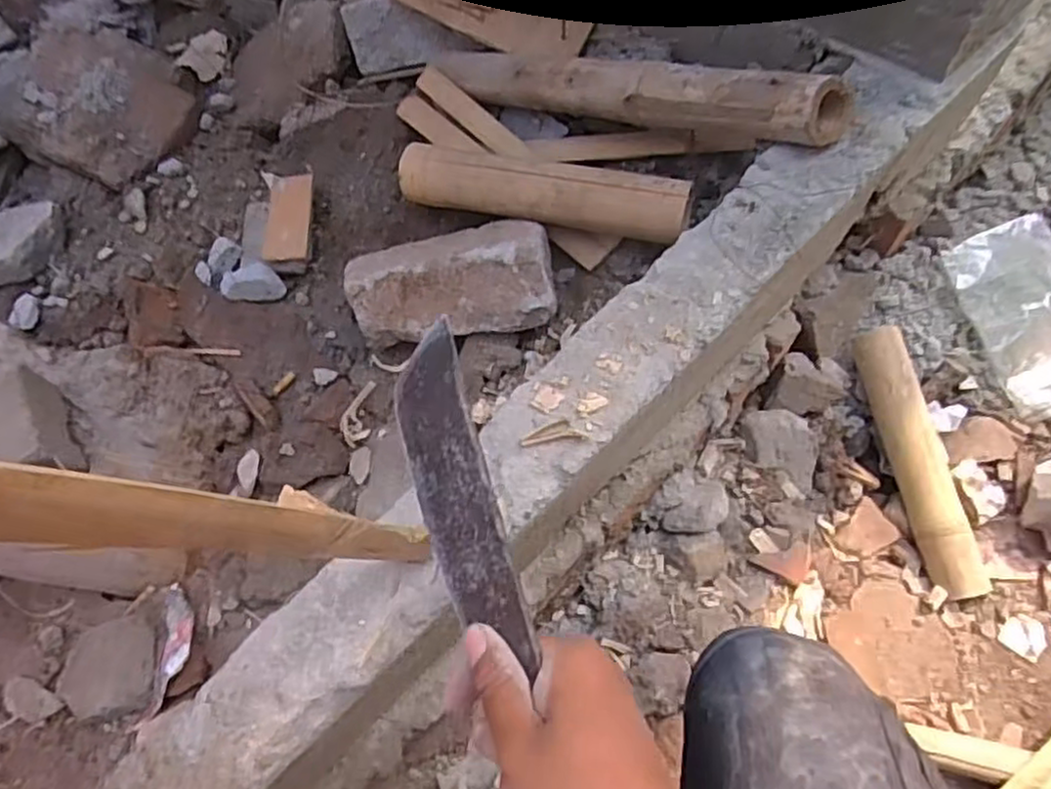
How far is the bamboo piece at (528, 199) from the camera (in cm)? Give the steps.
Endpoints: (398, 168), (687, 214)
Actual size ≈ 26.8 cm
Apparent size = √((687 - 398)² + (214 - 168)²) = 293 px
Focal length ≈ 720 px
Depth = focal length × actual size / apparent size = 720 × 26.8 / 293 = 65.9 cm
